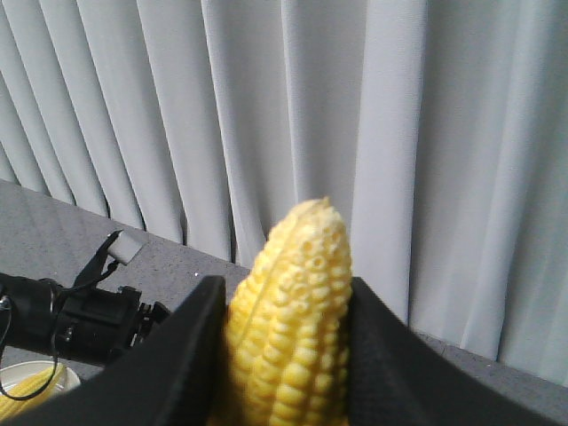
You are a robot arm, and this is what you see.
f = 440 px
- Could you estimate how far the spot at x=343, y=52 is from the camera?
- ~21.2 in
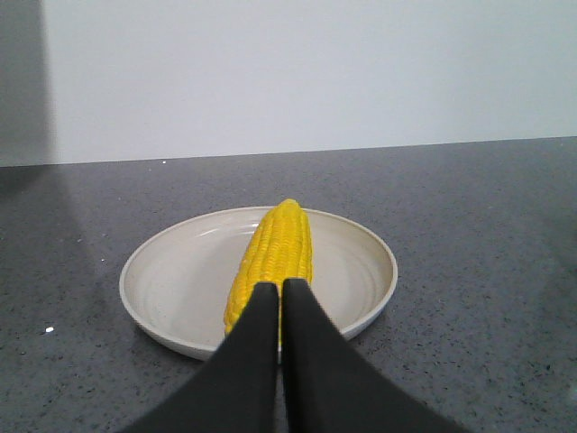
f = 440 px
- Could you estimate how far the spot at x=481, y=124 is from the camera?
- ~27.8 in
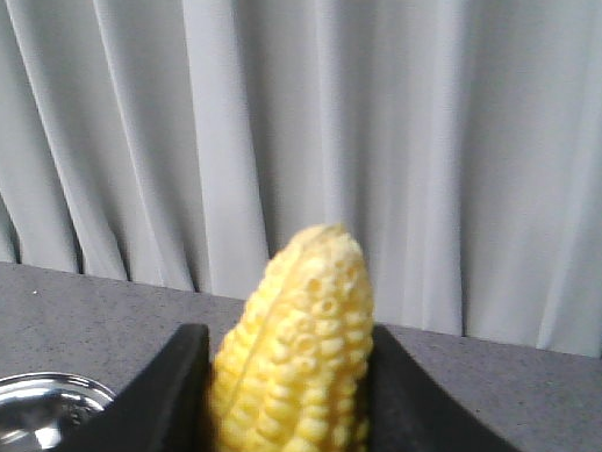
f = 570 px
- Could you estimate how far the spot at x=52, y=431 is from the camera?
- ~21.4 in
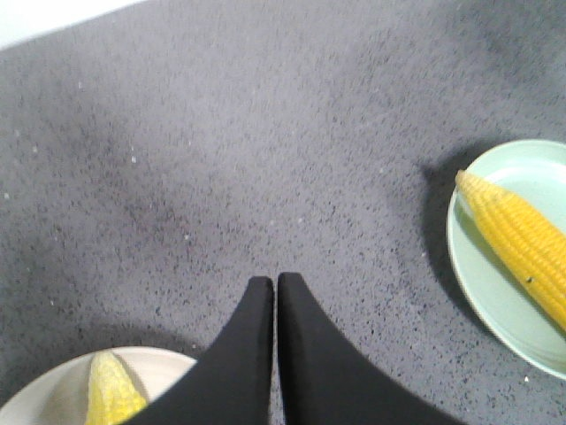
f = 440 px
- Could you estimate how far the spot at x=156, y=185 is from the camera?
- ~14.2 in
